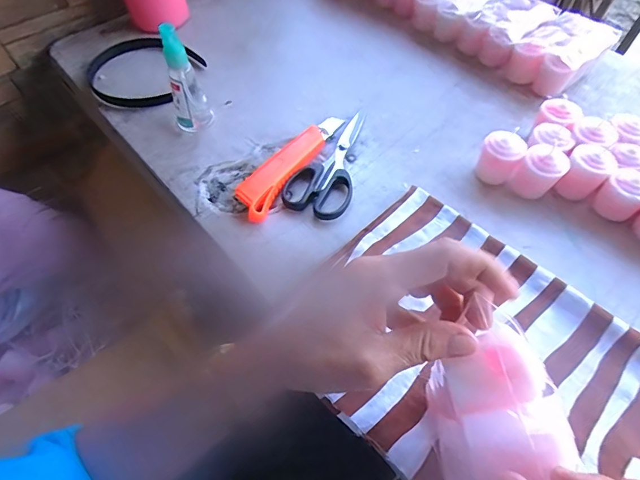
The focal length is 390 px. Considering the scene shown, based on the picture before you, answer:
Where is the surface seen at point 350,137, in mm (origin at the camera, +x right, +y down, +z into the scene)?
(32, -108, 409)

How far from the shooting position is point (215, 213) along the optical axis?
373 millimetres

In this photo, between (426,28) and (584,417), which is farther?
(426,28)

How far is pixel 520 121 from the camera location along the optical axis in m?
0.430

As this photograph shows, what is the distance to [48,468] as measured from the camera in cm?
24.7

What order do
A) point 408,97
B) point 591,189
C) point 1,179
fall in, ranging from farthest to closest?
point 1,179, point 408,97, point 591,189

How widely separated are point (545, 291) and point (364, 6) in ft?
1.463

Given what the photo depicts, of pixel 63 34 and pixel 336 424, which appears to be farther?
pixel 63 34

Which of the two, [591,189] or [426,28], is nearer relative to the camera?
[591,189]

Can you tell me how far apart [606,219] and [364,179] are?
0.224 metres

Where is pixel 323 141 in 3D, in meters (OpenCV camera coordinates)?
(0.004, -0.102, 0.405)

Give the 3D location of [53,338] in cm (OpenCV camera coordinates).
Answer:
(-41.1, 15.2, 60.1)

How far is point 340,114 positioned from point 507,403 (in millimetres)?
338

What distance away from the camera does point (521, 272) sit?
318mm

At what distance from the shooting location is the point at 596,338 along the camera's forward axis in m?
0.290

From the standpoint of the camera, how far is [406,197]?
1.172 ft

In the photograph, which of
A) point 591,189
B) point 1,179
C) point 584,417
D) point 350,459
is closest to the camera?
point 584,417

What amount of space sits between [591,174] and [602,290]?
0.100 m

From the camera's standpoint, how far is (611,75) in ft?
1.515

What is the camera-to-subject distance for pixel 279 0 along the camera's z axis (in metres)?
0.560

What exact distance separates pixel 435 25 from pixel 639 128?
0.818ft

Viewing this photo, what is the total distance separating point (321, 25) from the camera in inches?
20.85

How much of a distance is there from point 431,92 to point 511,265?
0.229 metres
